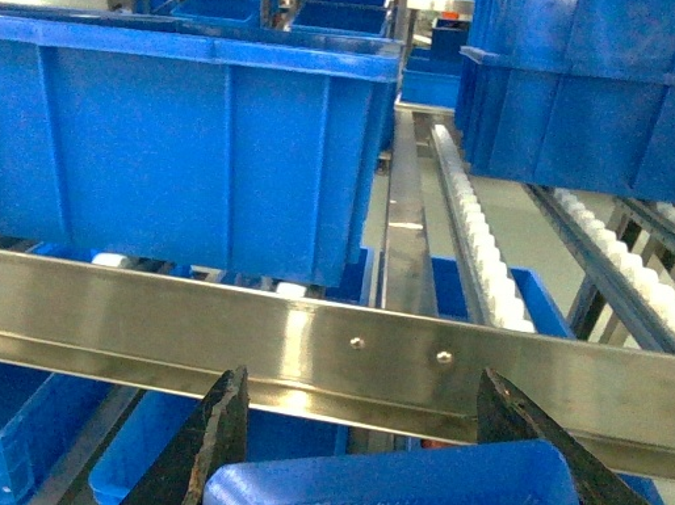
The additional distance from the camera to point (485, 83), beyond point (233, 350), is 15.5 in.
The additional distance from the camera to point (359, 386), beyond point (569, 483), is 11.6 in.
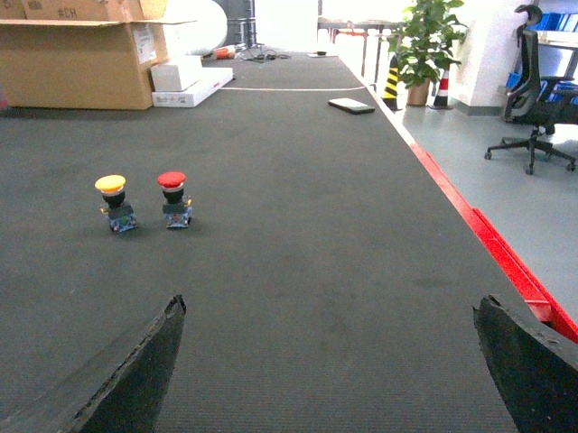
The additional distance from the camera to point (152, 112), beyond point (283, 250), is 24.9 in.
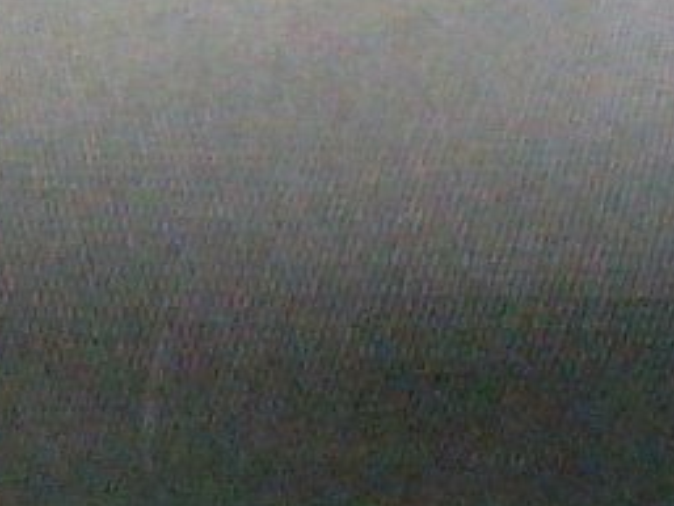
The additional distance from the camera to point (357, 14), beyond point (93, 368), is 2.1 in.
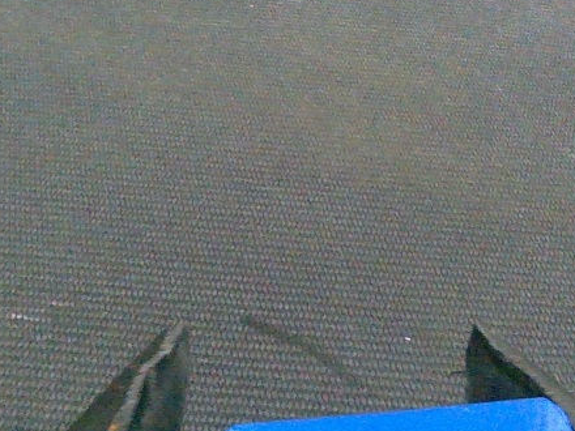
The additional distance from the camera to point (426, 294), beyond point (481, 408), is 3.3 in.
